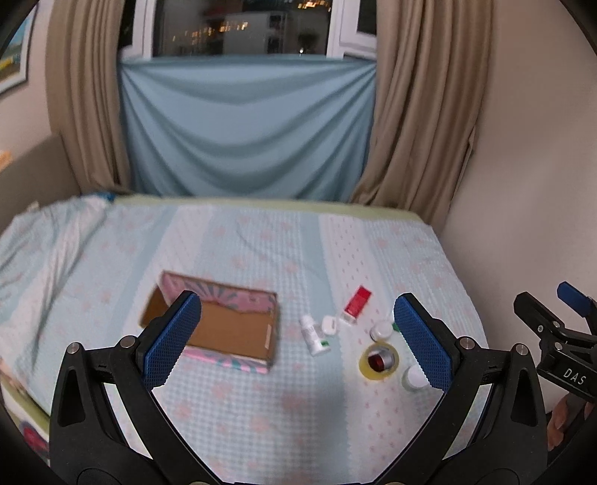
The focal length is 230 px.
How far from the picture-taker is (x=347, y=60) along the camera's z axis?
0.774 m

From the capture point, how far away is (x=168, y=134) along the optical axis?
0.937 metres

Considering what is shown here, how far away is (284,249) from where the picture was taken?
2.508 feet

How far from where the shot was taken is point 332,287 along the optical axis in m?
0.667

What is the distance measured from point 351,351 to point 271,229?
500mm

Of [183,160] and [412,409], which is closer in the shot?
[412,409]

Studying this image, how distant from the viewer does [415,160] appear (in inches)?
34.55

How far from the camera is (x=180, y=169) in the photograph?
42.04 inches

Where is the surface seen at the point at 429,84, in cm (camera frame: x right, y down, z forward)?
(49.9, -55.8, 64.2)

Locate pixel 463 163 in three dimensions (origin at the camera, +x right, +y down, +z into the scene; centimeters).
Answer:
(73.0, -29.5, 79.6)

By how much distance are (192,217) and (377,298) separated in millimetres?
732

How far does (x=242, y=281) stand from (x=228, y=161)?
0.662 meters

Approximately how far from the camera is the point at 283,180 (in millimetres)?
1152

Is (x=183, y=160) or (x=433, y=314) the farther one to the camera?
(x=183, y=160)

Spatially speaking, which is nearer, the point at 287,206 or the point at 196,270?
the point at 196,270

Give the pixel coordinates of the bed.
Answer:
(261, 410)

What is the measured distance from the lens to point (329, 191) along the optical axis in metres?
1.205

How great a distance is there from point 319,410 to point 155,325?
0.490 metres
